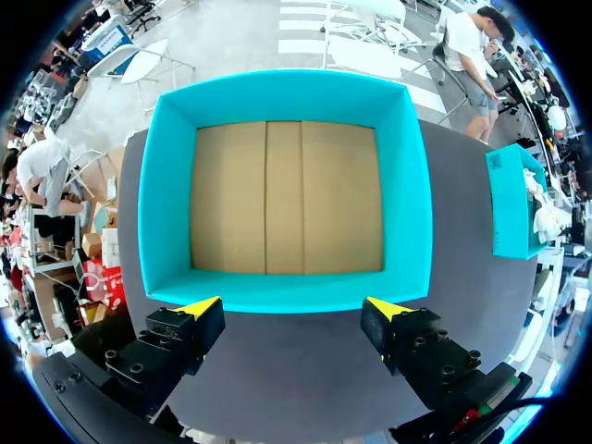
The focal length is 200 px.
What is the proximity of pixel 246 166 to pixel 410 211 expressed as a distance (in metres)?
0.277

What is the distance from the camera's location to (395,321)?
0.230 feet

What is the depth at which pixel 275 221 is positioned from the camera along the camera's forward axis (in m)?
0.332

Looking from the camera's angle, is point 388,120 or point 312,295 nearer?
point 312,295

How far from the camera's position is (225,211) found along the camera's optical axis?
0.331m

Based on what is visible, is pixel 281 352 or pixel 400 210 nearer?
pixel 400 210

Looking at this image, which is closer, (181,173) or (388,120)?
(388,120)

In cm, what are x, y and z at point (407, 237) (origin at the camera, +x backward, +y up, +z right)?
(-25.2, -1.6, 16.5)

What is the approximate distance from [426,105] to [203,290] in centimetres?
179.5

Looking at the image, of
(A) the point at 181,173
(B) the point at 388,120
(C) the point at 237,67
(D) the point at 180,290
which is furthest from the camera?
(C) the point at 237,67

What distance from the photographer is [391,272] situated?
29.8 cm

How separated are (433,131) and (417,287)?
0.371 meters

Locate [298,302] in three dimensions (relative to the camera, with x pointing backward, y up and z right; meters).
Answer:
(-0.213, -0.086, 0.004)

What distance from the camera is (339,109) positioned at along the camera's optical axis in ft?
0.938

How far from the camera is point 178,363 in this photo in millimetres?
52

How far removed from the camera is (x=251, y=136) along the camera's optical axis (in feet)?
1.080

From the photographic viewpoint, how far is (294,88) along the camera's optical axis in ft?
0.769

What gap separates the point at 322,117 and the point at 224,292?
330 millimetres

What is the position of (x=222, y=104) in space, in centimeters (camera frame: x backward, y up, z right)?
(-26.3, 20.1, -11.9)

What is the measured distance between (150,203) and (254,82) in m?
0.223

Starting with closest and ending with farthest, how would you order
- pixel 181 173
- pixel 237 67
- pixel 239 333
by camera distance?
pixel 181 173 → pixel 239 333 → pixel 237 67

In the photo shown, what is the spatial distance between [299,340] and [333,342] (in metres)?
0.070

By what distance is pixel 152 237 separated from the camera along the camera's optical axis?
0.716 ft
